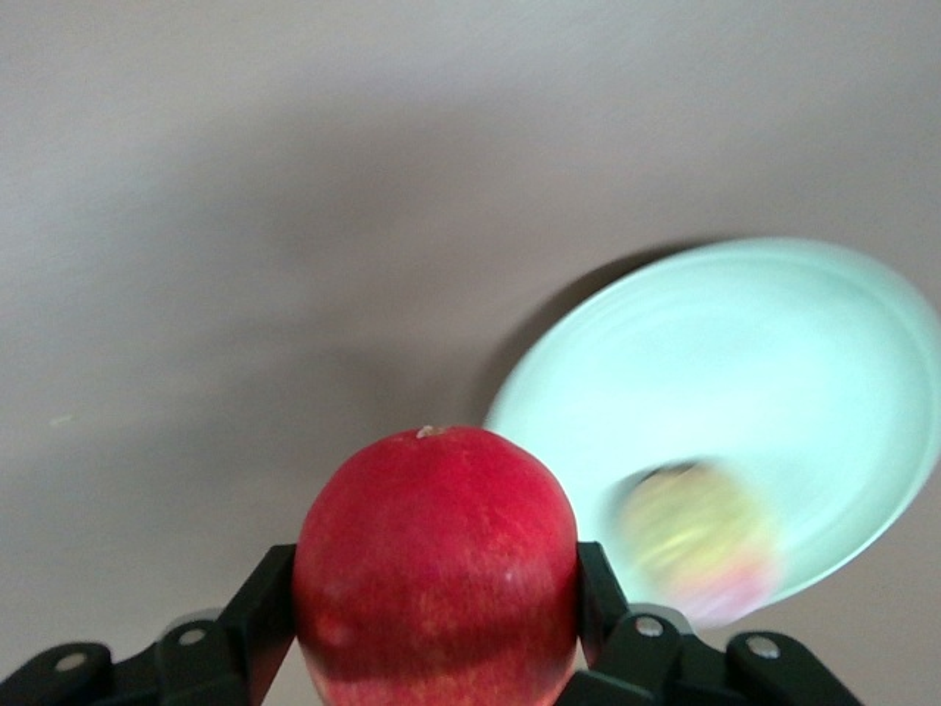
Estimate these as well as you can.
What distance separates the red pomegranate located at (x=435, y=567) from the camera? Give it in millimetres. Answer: 123 mm
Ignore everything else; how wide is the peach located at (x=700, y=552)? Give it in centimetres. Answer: 7 cm
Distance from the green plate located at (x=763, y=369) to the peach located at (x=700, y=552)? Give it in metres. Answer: 0.10 m
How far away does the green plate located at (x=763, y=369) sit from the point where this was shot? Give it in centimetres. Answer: 29 cm
